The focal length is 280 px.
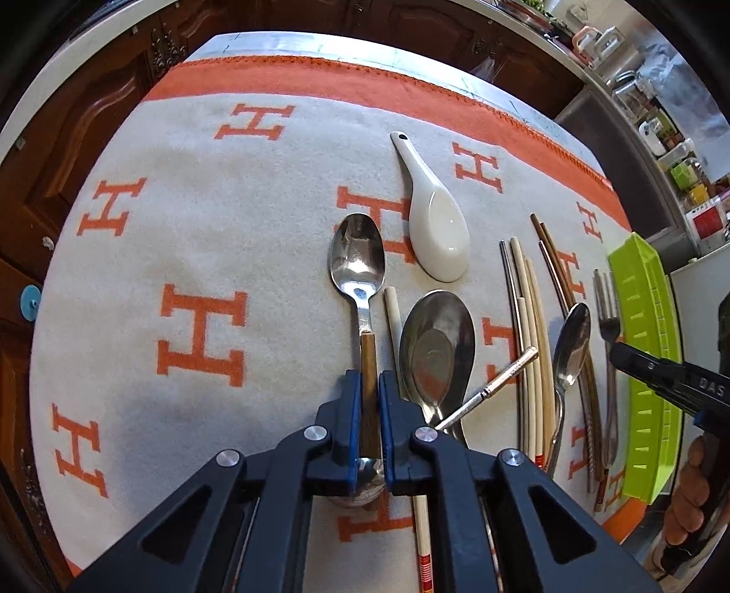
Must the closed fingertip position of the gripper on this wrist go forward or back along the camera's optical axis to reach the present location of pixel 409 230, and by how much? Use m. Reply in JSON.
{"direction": "forward", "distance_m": 0.027}

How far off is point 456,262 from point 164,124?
235mm

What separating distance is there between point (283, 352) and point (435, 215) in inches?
4.22

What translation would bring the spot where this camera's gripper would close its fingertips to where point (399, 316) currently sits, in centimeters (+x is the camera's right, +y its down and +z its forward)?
(1.8, -3.1, 1.1)

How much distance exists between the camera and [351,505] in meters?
0.110

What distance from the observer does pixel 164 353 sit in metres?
0.108

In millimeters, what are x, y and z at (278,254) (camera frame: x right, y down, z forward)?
(-43, -28, 135)

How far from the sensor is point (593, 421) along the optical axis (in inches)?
6.20

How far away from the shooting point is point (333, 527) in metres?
0.106

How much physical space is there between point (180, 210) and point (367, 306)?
0.388ft

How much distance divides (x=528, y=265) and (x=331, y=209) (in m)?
0.140

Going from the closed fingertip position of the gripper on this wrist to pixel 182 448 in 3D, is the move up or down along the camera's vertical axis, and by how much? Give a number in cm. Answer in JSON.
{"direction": "down", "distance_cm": 3.0}

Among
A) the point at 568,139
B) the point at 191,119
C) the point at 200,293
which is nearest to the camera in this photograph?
the point at 200,293

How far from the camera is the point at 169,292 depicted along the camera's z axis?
11.5 cm

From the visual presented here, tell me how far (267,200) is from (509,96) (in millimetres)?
401

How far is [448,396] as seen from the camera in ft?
0.412

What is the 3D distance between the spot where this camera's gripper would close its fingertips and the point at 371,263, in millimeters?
59

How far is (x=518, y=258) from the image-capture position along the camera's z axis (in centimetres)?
17.3

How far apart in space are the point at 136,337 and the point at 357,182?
15.2 cm

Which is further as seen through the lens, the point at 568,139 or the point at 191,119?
the point at 568,139

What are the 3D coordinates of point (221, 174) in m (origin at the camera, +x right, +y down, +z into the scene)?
(-0.085, -0.081, 0.138)

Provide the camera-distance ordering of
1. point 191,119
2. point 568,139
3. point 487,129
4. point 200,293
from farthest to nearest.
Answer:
point 568,139 → point 487,129 → point 191,119 → point 200,293

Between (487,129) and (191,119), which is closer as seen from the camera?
(191,119)

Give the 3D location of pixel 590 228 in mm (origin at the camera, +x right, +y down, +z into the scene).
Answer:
(255, -92, 230)

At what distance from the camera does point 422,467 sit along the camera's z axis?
0.224ft

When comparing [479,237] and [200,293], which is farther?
[479,237]

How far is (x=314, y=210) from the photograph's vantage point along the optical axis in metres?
0.146
